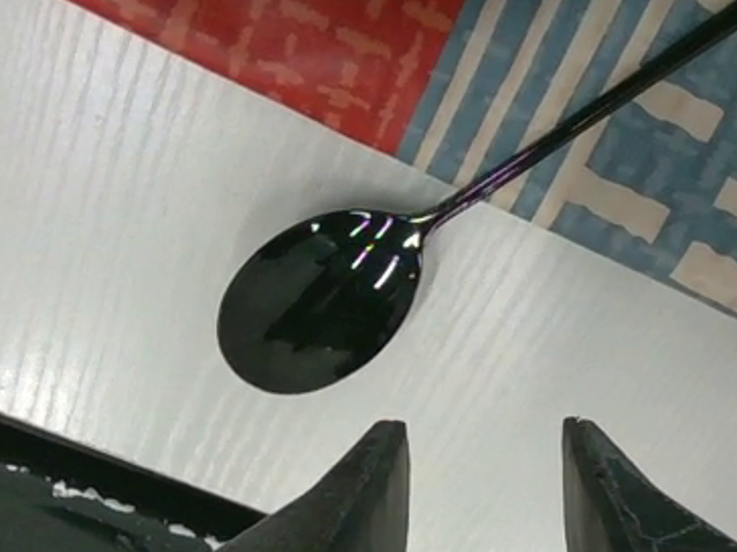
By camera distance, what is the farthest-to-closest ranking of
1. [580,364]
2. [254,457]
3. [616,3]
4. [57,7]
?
[254,457] > [580,364] > [57,7] > [616,3]

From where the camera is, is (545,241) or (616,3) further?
(545,241)

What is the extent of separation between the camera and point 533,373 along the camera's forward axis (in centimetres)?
23.9

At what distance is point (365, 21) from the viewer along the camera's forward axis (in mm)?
196

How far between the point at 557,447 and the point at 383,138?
105mm

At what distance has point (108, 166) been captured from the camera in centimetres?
23.1

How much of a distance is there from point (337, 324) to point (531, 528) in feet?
0.324

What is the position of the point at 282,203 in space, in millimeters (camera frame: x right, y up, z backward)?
(-21, 18, -228)

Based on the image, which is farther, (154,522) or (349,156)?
(154,522)

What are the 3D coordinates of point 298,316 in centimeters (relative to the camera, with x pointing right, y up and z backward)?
(-1.6, -1.0, -21.7)

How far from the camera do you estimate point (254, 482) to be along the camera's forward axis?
0.269 meters

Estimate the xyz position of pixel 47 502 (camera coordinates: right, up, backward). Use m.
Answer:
(-0.098, -0.071, -0.282)

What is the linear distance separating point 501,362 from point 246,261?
0.073 meters

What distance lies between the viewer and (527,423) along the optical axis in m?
0.247

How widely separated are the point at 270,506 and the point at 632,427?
0.113 metres

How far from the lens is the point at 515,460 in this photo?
25.3 centimetres

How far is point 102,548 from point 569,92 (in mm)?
204

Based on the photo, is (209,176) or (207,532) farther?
(207,532)

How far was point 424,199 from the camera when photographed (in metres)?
0.222

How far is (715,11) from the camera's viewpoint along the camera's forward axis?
18.6 centimetres

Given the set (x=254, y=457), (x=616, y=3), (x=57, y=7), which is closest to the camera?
(x=616, y=3)

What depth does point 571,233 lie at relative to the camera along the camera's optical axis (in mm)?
207

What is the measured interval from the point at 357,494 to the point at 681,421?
0.162 m
